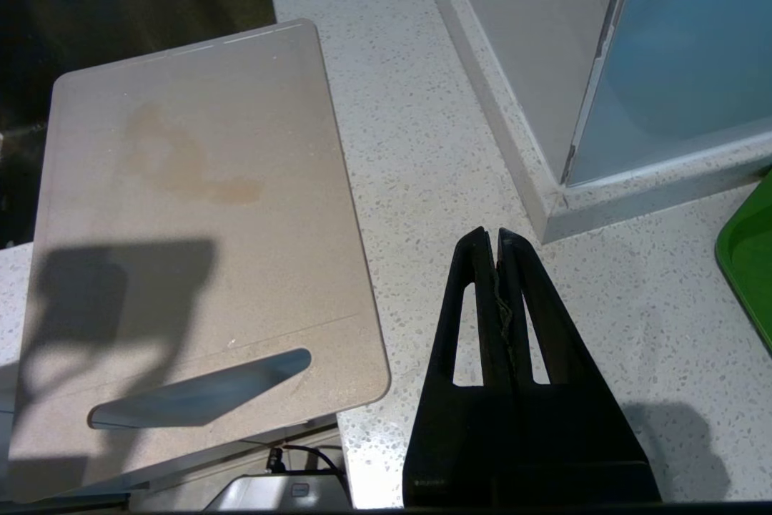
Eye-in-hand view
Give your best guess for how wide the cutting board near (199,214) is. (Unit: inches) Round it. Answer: 11 in
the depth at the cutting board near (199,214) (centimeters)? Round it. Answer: 40 cm
